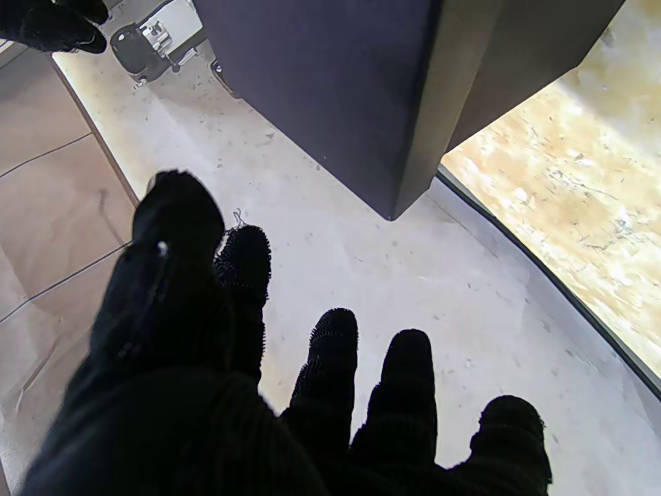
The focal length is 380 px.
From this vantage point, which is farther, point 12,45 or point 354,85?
point 12,45

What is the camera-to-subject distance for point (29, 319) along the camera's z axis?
0.386 meters

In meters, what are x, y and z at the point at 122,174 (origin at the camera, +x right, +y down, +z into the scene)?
(-0.289, -0.102, 0.492)

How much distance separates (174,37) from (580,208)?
61.6 centimetres

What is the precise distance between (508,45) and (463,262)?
321 millimetres

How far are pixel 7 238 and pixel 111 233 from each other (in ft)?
0.470

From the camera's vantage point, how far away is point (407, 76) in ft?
0.408

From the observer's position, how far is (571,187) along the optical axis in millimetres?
314

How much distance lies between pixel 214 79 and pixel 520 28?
0.535 meters

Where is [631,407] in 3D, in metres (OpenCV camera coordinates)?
(0.294, 0.158, 0.402)

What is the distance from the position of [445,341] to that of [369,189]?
27.0cm

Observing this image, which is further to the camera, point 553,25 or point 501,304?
point 501,304

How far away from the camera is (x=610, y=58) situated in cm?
23.3

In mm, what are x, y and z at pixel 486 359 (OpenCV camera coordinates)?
(159, 116, 409)

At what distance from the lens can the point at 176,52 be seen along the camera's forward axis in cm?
59.5

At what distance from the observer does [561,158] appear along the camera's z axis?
1.004 feet

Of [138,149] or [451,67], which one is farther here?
[138,149]

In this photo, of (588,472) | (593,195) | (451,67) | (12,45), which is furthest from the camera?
(12,45)

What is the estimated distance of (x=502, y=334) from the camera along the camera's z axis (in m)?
0.421

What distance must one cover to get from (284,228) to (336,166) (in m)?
0.253

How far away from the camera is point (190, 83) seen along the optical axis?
0.581m

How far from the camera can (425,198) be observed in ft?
1.593

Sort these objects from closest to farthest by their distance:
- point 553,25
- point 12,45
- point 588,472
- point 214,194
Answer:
1. point 553,25
2. point 588,472
3. point 214,194
4. point 12,45
